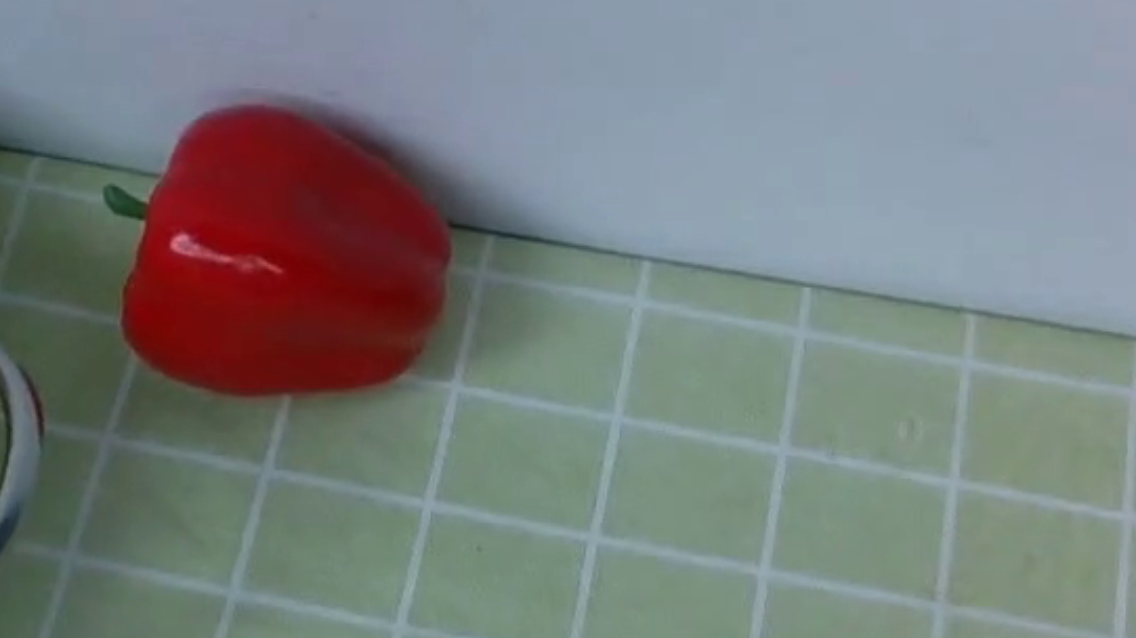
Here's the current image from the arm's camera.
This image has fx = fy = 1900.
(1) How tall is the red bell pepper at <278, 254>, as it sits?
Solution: 7.1cm
